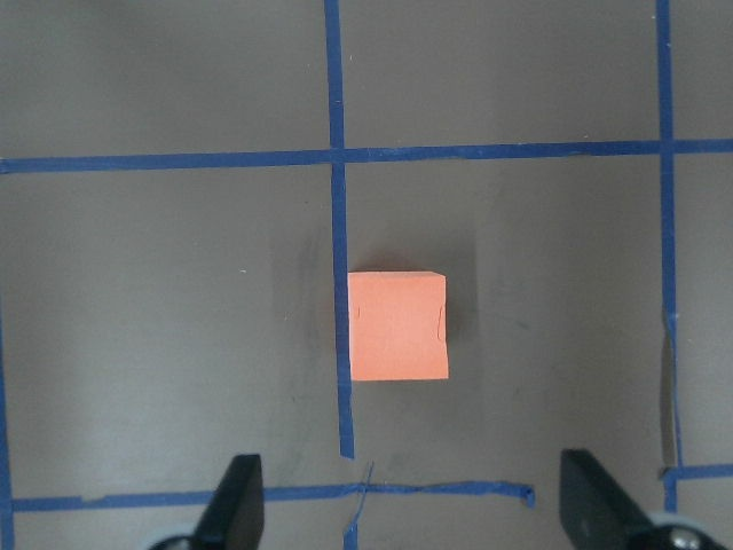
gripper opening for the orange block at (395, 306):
2.3 inches.
